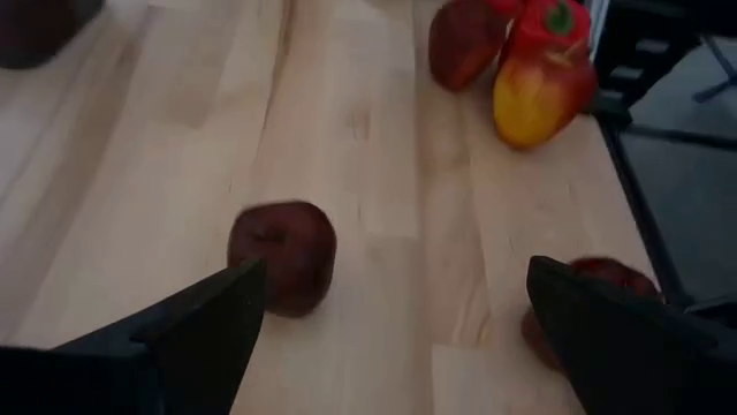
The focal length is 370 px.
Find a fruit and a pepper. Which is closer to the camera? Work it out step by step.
Fruit: at (282, 232), depth ≈ 19.8 cm
Pepper: at (546, 76), depth ≈ 28.7 cm
Comparison: 19.8 < 28.7
Answer: fruit
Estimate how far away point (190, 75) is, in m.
0.336
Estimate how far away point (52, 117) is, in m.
0.294
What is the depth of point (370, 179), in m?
0.309
